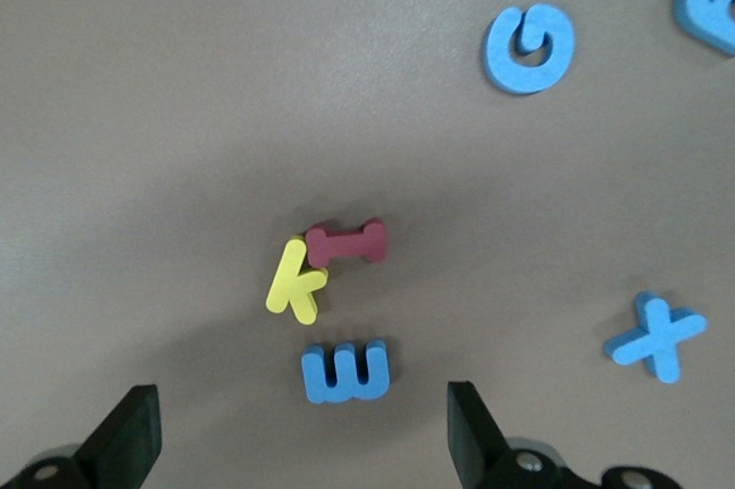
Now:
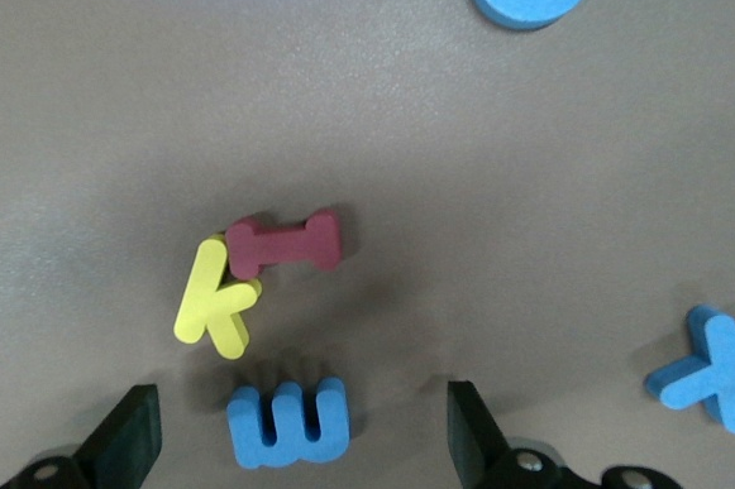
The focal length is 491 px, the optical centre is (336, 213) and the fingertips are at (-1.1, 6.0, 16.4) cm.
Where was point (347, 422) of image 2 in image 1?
[388, 372]
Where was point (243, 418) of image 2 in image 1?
[313, 367]
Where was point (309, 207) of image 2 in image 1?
[365, 217]
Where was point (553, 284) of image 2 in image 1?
[538, 275]
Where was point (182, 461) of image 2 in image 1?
[263, 398]
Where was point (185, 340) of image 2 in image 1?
[273, 311]
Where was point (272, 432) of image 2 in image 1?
[334, 378]
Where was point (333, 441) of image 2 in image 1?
[377, 385]
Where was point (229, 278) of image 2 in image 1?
[307, 267]
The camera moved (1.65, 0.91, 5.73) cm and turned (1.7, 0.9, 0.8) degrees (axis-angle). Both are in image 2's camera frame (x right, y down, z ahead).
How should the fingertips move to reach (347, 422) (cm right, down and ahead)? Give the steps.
Match in image 1: (388, 372)
Lens distortion: small
With the camera's turn undone = (388, 372) rotated by (-1.7, -0.9, -0.8) degrees = (383, 387)
Shift in x = 383 - 347 = 36 px
Pixels from centre = 383 - 336 = 47 px
Depth = (focal length * move right - pixels from centre * move ahead) / shift = (491 * 1.65 - 47 * 5.73) / 36 = (810.15 - 269.31) / 36 = 540.84 / 36 = 15.0 cm
Right of the camera = (x - centre x) * depth / focal length = (347 - 336) * 15.0 / 491 = 0.3 cm
Down from the camera = (y - centre y) * depth / focal length = (422 - 213) * 15.0 / 491 = 6.4 cm
From the fingertips = (right, down, depth) - fingertips = (0.3, 6.4, 15.0) - (-1.1, 6.0, 16.4) = (1.4, 0.4, -1.4) cm
If I closed now, would that point be between the fingertips? yes
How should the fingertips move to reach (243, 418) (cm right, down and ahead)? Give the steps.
Match in image 1: (313, 367)
Lens distortion: small
With the camera's turn undone = (313, 367) rotated by (-1.7, -0.9, -0.8) degrees = (307, 384)
Shift in x = 307 - 243 = 64 px
Pixels from centre = 307 - 336 = -29 px
Depth = (focal length * move right - pixels from centre * move ahead) / shift = (491 * 1.65 - (-29) * 5.73) / 64 = (810.15 - (-166.17)) / 64 = 976.32 / 64 = 15.3 cm
Right of the camera = (x - centre x) * depth / focal length = (243 - 336) * 15.3 / 491 = -2.9 cm
Down from the camera = (y - centre y) * depth / focal length = (418 - 213) * 15.3 / 491 = 6.4 cm
From the fingertips = (right, down, depth) - fingertips = (-2.9, 6.4, 15.3) - (-1.1, 6.0, 16.4) = (-1.8, 0.4, -1.1) cm
If I closed now, would that point be between the fingertips? yes
